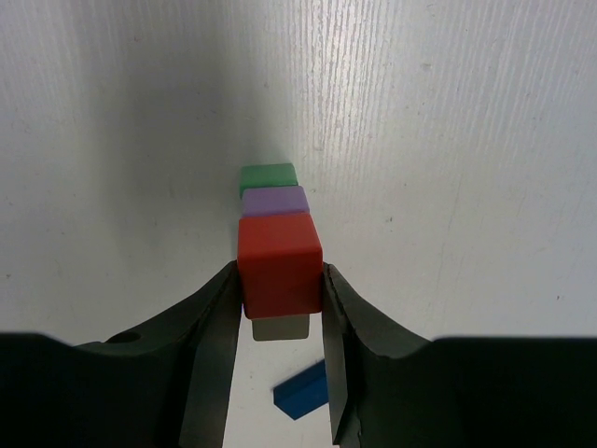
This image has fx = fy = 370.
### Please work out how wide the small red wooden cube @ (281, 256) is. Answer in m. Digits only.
0.029

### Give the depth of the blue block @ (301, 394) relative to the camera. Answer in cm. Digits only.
28.2

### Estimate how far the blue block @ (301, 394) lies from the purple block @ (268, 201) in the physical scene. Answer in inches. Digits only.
7.3

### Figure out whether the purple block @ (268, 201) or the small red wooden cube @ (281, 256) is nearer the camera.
small red wooden cube

